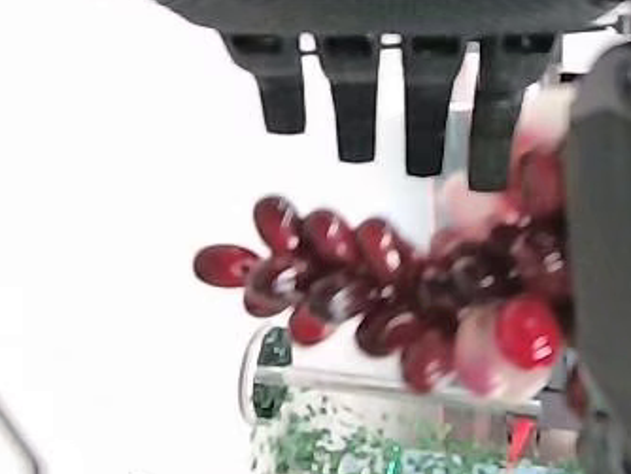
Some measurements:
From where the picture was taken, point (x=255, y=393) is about 164.0 cm away.
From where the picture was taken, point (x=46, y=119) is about 99.0 cm away.
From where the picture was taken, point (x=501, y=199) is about 16.4 cm away.
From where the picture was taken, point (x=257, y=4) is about 7.5 cm away.
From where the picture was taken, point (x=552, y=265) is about 15.1 cm away.
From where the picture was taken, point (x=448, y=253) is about 16.8 cm away.
